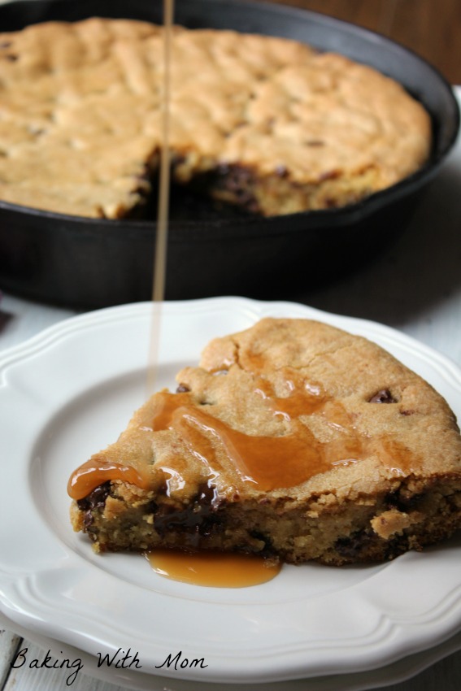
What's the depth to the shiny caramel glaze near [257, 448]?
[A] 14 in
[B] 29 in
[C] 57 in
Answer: [A]
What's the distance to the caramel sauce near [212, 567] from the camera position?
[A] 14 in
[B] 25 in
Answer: [A]
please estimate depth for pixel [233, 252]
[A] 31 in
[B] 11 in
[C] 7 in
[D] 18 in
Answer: [D]
